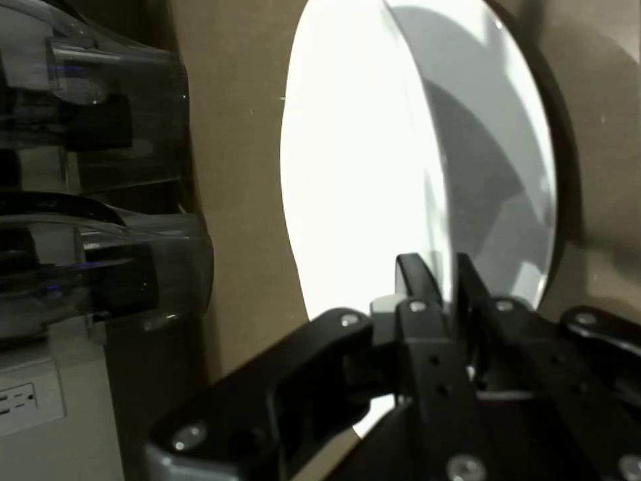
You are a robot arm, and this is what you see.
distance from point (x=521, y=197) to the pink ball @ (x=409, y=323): Not in the image.
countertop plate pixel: (x=505, y=100)
